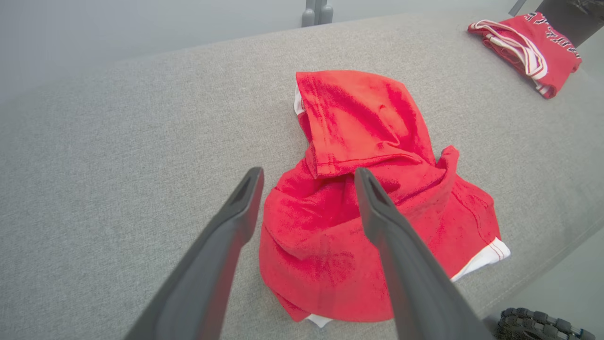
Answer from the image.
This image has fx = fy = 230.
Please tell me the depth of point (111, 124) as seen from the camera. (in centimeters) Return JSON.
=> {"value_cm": 28.0}
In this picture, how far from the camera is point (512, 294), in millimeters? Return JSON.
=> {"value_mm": 247}
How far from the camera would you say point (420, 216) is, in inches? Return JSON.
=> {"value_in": 8.0}
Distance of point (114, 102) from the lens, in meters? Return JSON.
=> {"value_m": 0.298}
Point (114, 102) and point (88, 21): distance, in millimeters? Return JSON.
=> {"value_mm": 388}
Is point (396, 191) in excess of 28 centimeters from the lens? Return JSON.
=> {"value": false}
